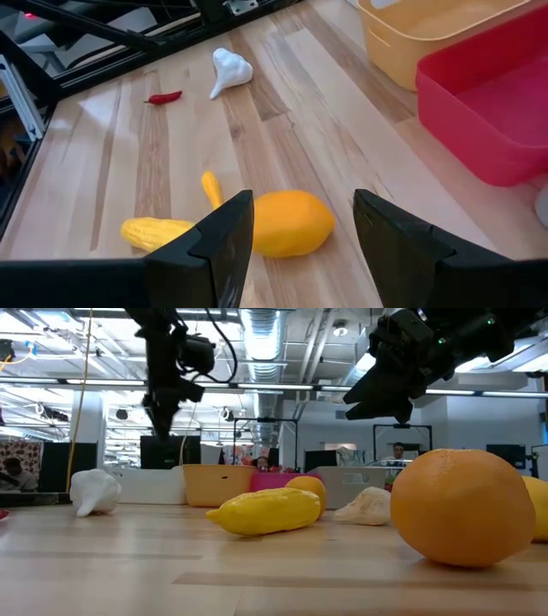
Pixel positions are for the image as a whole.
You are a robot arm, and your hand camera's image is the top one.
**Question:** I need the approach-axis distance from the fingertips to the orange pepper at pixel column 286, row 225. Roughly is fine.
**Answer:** Approx. 3 in

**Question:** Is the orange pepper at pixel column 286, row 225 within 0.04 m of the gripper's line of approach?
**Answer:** No

